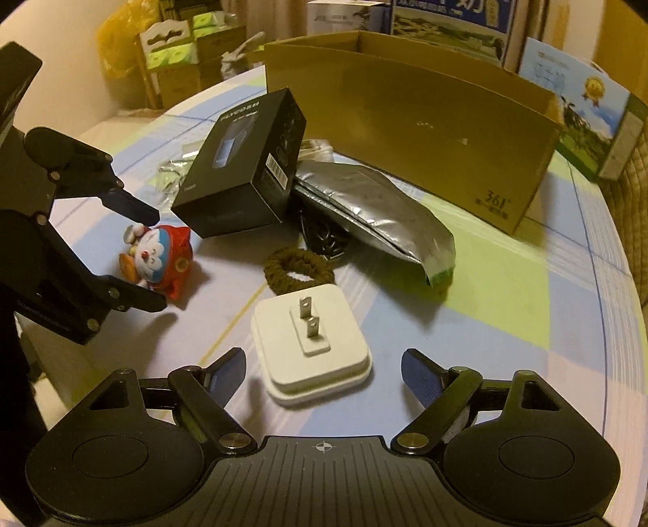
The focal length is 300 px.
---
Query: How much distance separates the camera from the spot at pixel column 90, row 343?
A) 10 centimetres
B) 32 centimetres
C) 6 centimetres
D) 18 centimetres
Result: D) 18 centimetres
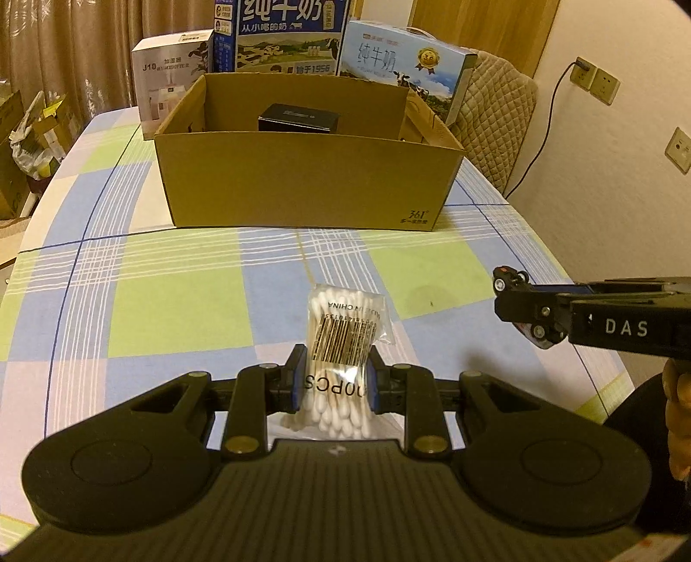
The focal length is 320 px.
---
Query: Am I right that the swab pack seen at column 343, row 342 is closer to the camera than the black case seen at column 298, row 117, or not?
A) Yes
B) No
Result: A) Yes
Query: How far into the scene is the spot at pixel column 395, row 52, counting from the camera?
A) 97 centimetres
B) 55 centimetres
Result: B) 55 centimetres
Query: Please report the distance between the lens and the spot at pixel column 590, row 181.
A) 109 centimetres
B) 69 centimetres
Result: B) 69 centimetres
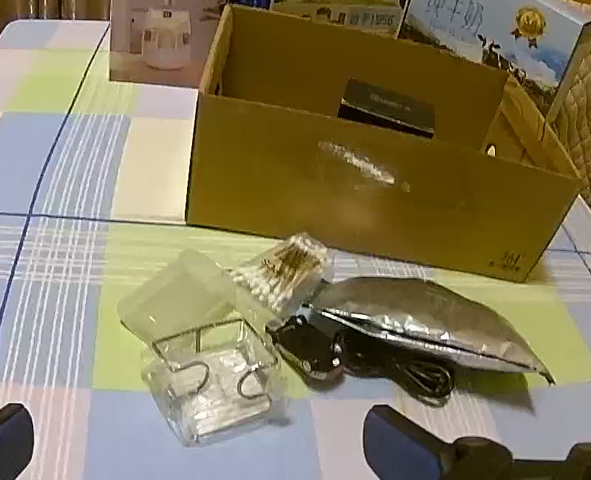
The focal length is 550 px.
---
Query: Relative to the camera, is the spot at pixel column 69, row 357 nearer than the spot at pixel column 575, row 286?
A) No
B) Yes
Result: B) Yes
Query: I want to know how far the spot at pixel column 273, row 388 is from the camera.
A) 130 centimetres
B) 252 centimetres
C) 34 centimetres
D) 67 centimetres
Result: C) 34 centimetres
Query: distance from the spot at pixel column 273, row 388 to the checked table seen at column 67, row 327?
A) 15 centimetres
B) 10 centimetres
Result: A) 15 centimetres
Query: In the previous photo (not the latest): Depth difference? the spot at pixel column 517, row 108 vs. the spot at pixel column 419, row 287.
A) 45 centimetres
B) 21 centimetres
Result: A) 45 centimetres
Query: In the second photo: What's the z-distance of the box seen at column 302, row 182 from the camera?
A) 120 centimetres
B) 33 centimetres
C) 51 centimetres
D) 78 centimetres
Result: B) 33 centimetres
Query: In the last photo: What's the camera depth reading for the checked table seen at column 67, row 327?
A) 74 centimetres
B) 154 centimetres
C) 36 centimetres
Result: C) 36 centimetres
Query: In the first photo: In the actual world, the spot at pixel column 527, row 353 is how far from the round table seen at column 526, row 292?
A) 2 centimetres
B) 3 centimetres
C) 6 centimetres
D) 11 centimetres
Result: C) 6 centimetres
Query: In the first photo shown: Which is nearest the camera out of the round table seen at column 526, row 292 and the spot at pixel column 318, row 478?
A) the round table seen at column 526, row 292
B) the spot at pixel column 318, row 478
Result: B) the spot at pixel column 318, row 478
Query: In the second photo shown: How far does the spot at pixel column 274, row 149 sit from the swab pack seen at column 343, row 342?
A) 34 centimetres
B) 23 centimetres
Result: B) 23 centimetres
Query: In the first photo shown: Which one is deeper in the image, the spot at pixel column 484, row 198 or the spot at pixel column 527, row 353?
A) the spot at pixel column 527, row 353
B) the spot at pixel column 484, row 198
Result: B) the spot at pixel column 484, row 198
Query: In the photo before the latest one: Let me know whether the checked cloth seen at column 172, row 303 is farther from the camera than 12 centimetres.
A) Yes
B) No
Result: A) Yes
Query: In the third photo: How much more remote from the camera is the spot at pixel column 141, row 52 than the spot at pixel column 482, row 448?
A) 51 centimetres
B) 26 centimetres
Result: A) 51 centimetres
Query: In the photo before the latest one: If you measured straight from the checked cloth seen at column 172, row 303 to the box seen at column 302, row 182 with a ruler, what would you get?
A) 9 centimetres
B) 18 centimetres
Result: B) 18 centimetres
